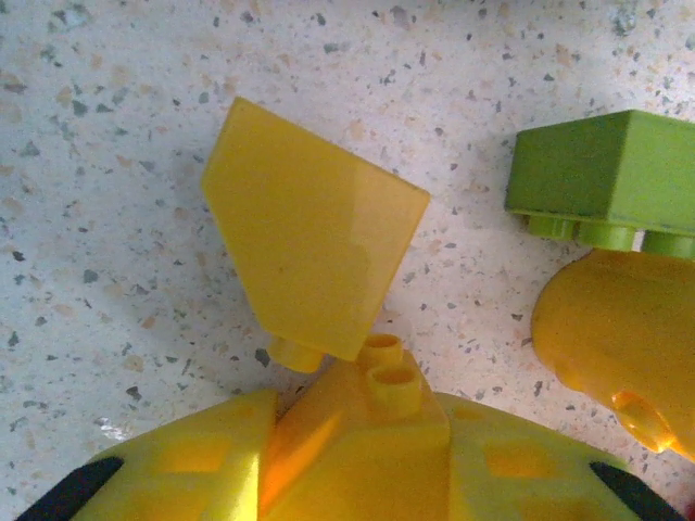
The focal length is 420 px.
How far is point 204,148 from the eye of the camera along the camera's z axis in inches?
3.34

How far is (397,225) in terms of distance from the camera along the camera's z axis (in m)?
0.063

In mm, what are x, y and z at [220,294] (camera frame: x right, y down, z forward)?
(-27, 7, 90)

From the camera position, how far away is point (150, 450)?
2.56 inches

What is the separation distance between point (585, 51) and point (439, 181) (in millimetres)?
48

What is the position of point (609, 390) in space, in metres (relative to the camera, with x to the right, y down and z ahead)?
(0.054, 0.027, 0.086)

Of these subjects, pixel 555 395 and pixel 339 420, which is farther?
pixel 555 395

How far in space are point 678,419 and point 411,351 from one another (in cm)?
5.2

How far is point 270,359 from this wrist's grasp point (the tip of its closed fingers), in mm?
22

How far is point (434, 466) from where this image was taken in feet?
0.204

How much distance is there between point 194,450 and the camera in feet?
0.225

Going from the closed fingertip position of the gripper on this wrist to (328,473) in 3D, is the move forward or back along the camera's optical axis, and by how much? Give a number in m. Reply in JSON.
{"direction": "back", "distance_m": 0.024}

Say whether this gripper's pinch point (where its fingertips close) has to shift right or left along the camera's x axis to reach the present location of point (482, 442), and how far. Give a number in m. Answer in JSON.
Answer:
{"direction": "right", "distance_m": 0.021}

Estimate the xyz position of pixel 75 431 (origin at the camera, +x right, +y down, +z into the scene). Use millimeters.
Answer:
(-57, 36, 88)

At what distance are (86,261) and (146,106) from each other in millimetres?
33

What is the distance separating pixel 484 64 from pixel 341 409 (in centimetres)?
8.0

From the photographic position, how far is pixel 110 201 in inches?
3.26

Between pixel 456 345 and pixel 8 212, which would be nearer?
pixel 8 212

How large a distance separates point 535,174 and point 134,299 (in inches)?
3.50

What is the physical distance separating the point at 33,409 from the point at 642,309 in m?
0.124

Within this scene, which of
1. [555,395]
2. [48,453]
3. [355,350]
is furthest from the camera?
[555,395]

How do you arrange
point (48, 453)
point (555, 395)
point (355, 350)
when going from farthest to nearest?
point (555, 395) > point (48, 453) > point (355, 350)

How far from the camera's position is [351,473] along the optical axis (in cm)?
6.9

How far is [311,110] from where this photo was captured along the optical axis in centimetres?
8.8

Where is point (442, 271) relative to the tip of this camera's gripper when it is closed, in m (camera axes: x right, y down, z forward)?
(0.021, -0.031, 0.007)

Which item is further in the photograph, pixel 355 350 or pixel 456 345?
pixel 456 345

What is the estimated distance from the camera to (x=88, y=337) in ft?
0.281
